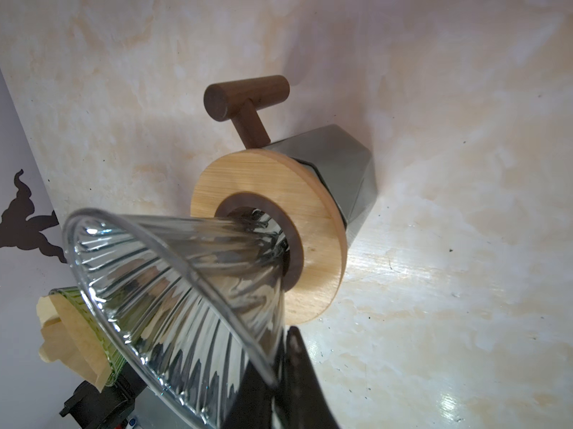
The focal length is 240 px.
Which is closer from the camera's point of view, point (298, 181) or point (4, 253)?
point (298, 181)

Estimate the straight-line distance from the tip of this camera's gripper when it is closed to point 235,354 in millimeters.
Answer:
50

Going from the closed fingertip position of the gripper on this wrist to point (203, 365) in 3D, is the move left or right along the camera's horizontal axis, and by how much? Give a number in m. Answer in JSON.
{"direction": "left", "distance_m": 0.040}

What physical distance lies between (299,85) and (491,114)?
0.135 m

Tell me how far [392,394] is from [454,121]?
0.263m

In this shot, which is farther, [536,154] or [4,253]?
[4,253]

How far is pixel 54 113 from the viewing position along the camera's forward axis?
1.283 feet

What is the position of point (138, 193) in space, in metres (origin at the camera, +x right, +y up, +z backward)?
(-0.226, 0.030, -0.359)

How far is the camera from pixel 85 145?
0.382 m

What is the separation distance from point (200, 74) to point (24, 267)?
26.12 inches

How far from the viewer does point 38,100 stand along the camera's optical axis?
1.315 ft

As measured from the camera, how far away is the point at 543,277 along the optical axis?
17.5 centimetres

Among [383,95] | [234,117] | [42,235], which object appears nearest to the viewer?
[234,117]

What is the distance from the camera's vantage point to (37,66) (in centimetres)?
36.8

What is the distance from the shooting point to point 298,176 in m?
0.114

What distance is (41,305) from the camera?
0.210 m

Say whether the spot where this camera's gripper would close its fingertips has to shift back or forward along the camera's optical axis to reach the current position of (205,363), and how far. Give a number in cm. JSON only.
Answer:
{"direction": "forward", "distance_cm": 3.5}

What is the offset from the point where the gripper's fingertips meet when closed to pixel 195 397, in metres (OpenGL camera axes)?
(-0.042, -0.040, -0.027)

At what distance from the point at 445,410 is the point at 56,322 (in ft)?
1.267

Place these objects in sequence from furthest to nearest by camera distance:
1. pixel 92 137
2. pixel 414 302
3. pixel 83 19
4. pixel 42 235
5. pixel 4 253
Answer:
1. pixel 42 235
2. pixel 4 253
3. pixel 92 137
4. pixel 83 19
5. pixel 414 302

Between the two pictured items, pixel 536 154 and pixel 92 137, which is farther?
pixel 92 137

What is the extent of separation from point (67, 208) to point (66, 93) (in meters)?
0.245

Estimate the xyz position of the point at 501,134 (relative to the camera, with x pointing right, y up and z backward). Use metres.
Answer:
(0.137, 0.048, -0.157)

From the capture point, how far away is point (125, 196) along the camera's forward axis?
37.8 cm

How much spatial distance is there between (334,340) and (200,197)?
0.733ft

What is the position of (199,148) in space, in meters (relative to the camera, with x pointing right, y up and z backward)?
(-0.102, 0.073, -0.274)

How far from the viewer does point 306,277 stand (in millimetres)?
130
